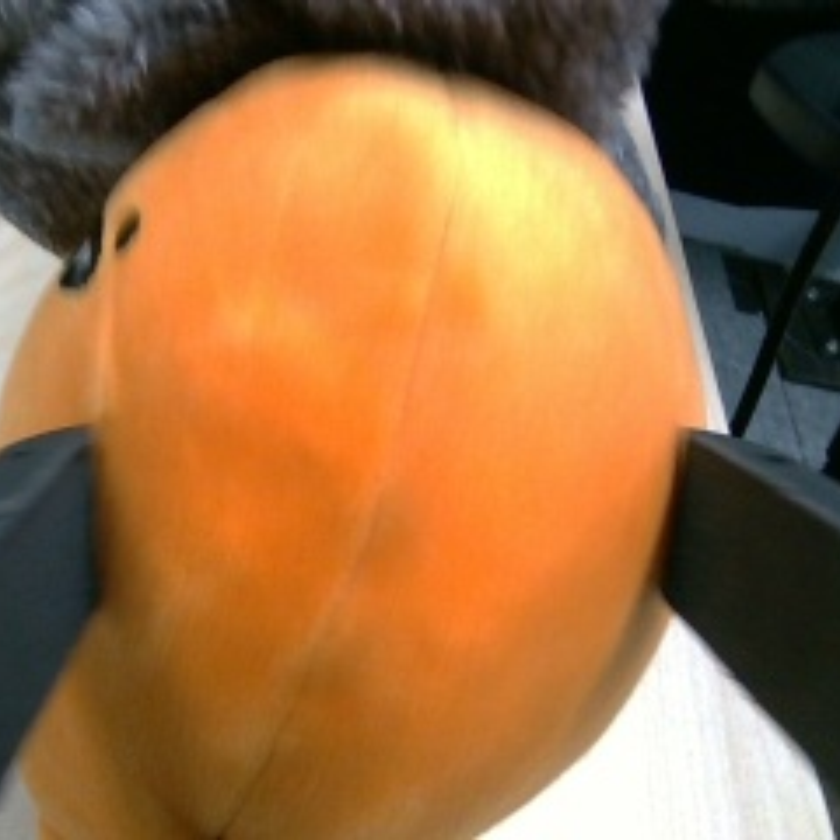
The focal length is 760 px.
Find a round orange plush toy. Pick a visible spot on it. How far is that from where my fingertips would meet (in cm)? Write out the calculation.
Where the fingertips would meet: at (379, 470), depth ≈ 11.4 cm
Round orange plush toy: at (362, 351), depth ≈ 7.7 cm
Ahead = object depth − fingertip depth = 7.7 − 11.4 = -3.7 cm
Right of the fingertips ≈ -0.5 cm
Down from the fingertips ≈ -1.4 cm
Distance = √(ahead² + right² + down²) = √((-3.7)² + (-0.5)² + (-1.4)²) = 4.0 cm
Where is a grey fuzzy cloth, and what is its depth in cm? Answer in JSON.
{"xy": [43, 82], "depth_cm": 11.6}
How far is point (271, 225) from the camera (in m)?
0.080
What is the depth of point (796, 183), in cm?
117.8
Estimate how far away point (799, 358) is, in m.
1.235
